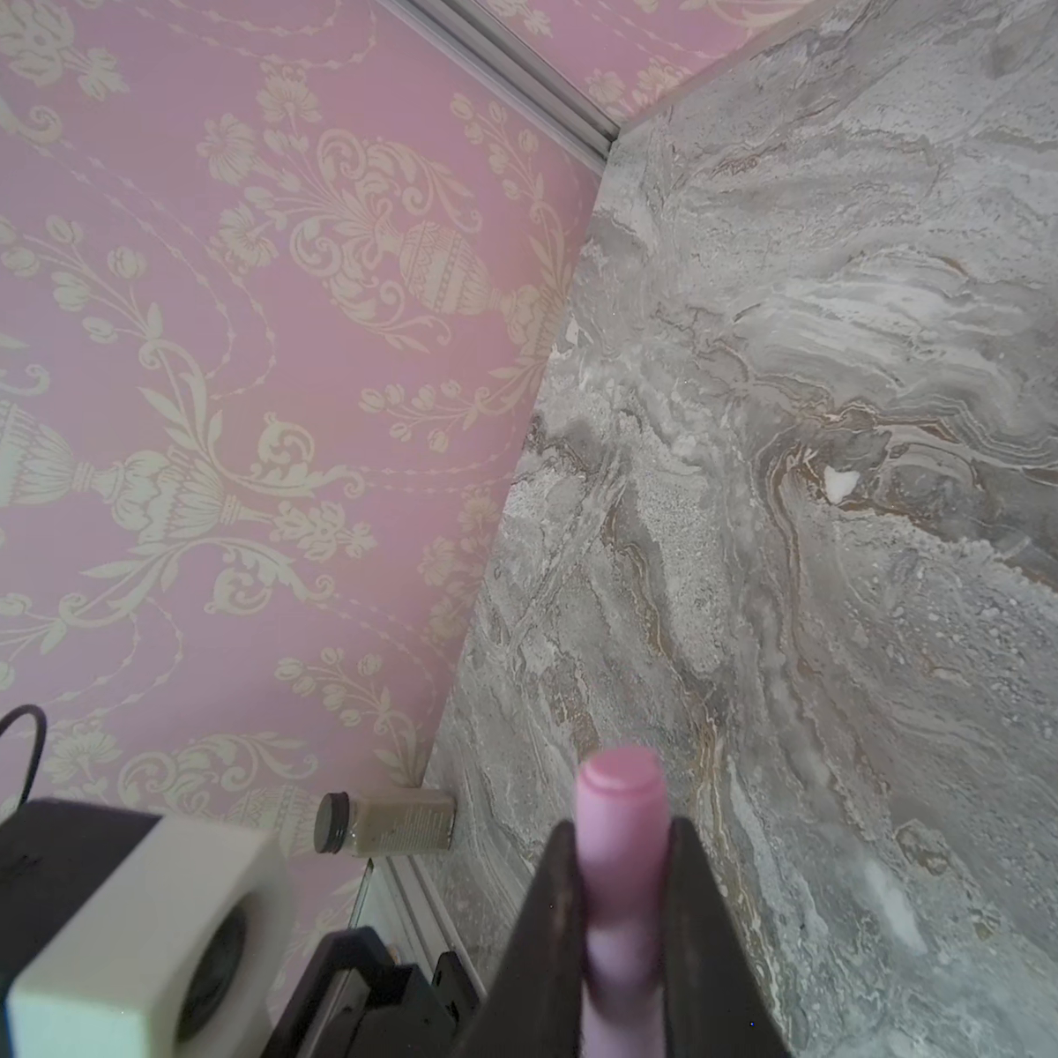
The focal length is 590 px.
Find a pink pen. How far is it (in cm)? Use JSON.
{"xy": [621, 780], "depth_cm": 7.8}
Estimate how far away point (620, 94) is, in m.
0.624
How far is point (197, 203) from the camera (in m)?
0.496
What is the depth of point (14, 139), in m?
0.430
